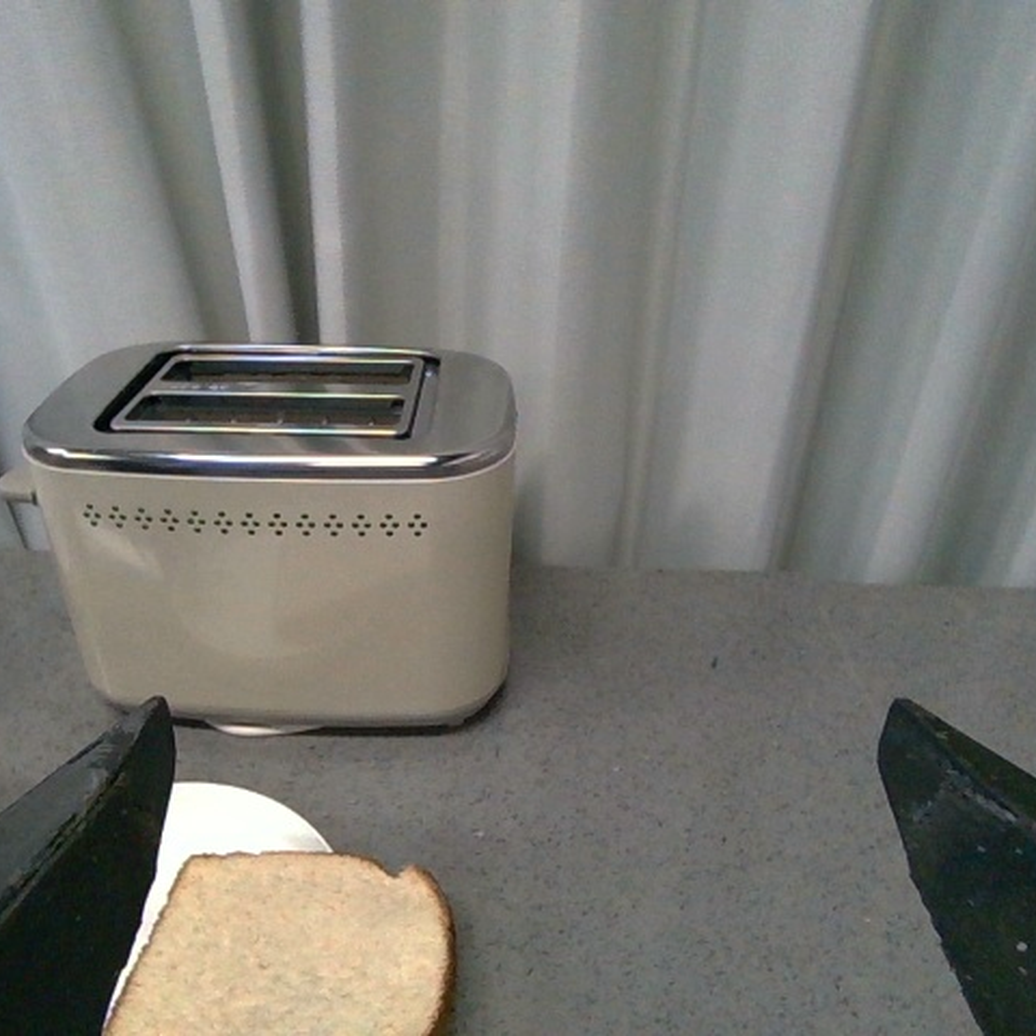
Would lifting the toaster straight up in the picture leave it on the right side of the image?
=> No
Compared with the spot now at the image centre, does the toaster slip out of the picture earlier or later when the camera turns right?
=> Earlier
